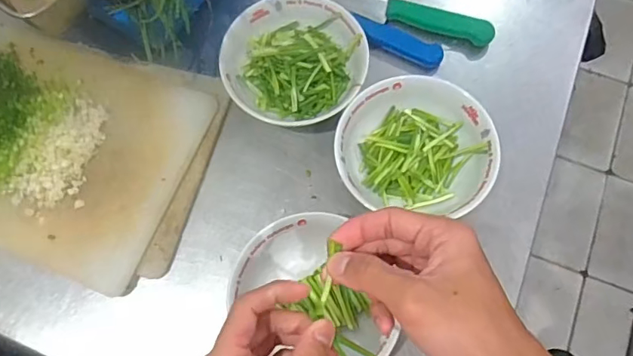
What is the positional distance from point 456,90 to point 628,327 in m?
1.119

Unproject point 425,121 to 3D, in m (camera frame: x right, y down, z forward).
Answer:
(0.111, -0.059, 0.527)

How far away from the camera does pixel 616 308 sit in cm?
131.9

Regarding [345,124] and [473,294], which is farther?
[345,124]

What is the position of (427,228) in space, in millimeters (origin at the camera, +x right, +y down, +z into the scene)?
(66, 30, 305)

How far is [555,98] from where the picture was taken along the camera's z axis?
1.849 ft

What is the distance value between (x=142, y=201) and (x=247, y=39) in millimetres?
204

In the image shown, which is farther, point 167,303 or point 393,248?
point 167,303

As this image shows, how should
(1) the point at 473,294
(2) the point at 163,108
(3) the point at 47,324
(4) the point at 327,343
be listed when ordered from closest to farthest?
1. (1) the point at 473,294
2. (4) the point at 327,343
3. (3) the point at 47,324
4. (2) the point at 163,108

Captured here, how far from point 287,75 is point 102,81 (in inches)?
8.14

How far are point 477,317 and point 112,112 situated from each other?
0.426 m

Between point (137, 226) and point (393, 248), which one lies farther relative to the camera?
point (137, 226)

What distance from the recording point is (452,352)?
27.5cm

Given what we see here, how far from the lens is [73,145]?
0.505 meters

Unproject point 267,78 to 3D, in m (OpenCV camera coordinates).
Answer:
(-0.052, -0.106, 0.535)

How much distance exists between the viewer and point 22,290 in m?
0.487

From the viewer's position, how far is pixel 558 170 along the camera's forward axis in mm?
1389

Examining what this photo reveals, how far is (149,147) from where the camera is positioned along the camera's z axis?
20.59 inches

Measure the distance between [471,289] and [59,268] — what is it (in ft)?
1.305

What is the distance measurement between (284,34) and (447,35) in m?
0.186

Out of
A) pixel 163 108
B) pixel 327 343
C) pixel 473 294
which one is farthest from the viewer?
pixel 163 108

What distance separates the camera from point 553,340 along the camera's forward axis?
129.9 cm

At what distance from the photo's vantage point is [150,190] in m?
0.506
